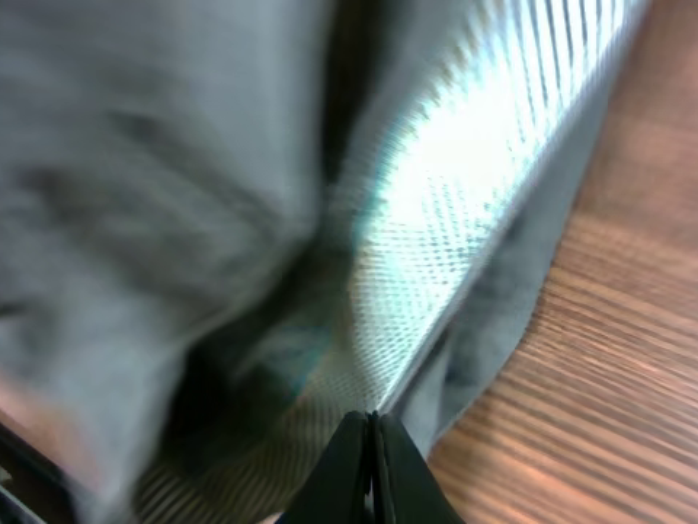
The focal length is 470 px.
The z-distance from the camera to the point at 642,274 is 93 millimetres.
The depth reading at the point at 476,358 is 117 millimetres.
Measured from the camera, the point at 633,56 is 80 millimetres away.
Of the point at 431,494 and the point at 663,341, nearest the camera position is the point at 431,494.
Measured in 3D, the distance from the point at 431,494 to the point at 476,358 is 62 millimetres.
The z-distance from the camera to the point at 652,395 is 102 millimetres.
